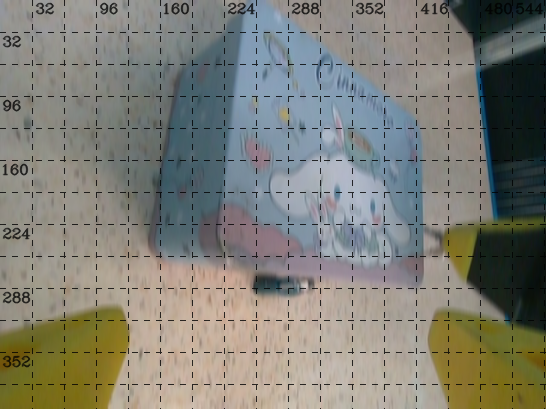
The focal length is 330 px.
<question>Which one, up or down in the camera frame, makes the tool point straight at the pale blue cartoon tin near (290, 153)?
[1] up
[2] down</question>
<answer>[1]</answer>
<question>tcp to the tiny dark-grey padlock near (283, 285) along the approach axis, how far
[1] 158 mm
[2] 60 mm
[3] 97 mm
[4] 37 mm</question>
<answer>[3]</answer>
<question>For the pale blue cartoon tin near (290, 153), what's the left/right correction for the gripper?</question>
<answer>right: 5 mm</answer>
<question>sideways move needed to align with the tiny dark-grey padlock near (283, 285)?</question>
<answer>right: 4 mm</answer>
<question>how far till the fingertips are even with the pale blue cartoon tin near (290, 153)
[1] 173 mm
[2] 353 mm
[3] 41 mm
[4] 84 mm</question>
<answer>[4]</answer>
